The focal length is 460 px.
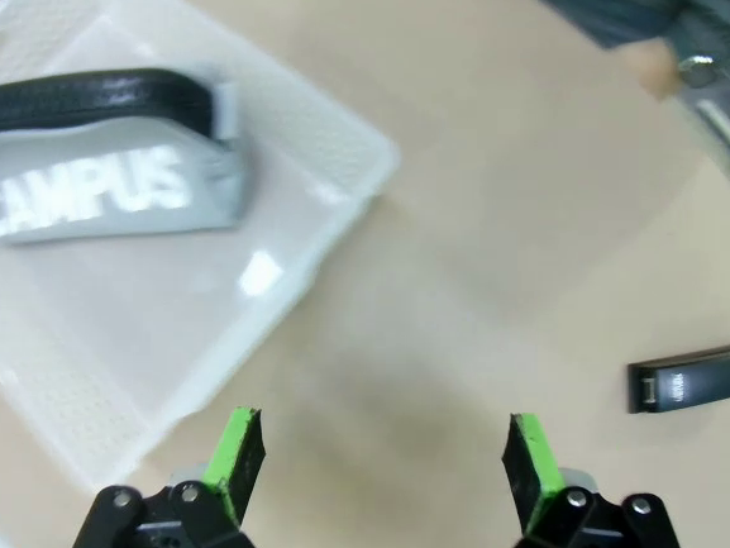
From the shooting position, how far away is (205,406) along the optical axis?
0.25m

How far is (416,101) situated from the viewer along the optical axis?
28.5cm

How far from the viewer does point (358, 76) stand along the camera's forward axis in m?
0.29

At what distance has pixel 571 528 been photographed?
81 millimetres

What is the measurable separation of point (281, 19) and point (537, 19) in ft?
0.64

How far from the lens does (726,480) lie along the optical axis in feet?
0.81

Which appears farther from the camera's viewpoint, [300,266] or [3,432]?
[3,432]

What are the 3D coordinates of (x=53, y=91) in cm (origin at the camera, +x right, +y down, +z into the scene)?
(-15.0, -8.9, 17.4)

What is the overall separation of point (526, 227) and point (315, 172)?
0.13 m

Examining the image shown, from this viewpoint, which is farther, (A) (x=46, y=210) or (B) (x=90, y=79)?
(A) (x=46, y=210)

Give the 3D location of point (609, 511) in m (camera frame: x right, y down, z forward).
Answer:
(0.057, 0.055, 0.086)

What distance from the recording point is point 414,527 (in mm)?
241

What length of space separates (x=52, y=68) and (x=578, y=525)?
41.3 cm

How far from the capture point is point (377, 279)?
10.39 inches

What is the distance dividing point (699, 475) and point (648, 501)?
26.1 cm

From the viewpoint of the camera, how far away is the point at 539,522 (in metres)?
0.09

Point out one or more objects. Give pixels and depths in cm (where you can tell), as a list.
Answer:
- basket (318, 239)
- black stapler (699, 377): 21.9 cm
